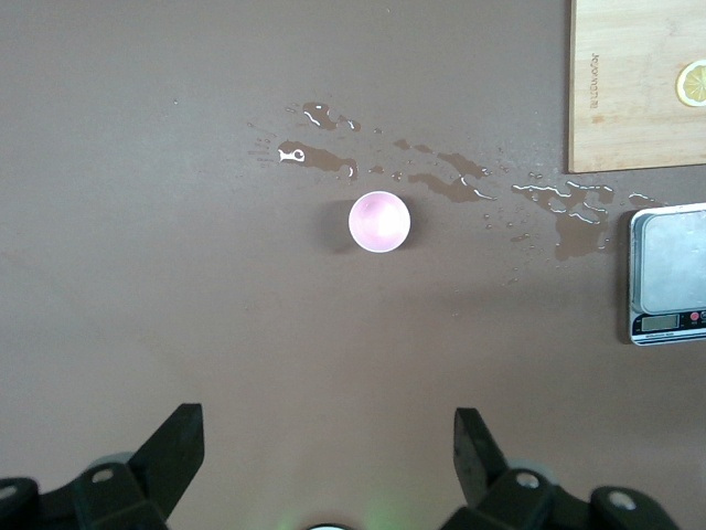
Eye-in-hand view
How wide is the pink cup, for grasping purposes? Round it. Tell me briefly.
Roughly 8 cm.
Give the 3D distance separating the scale at pixel column 667, row 236 and the pink cup at pixel column 378, row 220. Round it. Tell me briefly.
Around 40 cm.
The scale — depth? Round it. Tell me briefly.
Its depth is about 59 cm.
